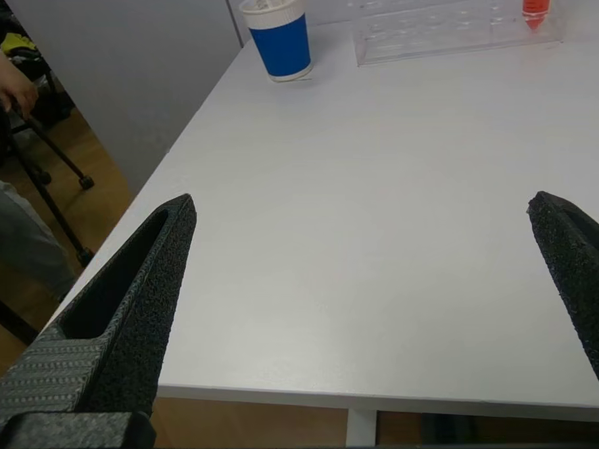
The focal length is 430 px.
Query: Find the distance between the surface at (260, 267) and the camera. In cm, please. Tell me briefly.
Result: 31.8 centimeters or so.
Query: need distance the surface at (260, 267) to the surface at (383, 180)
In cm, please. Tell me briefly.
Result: That's roughly 12.7 centimeters.
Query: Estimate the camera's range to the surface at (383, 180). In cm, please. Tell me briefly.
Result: Around 35.5 centimeters.
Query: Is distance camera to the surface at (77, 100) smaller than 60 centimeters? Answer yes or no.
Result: No
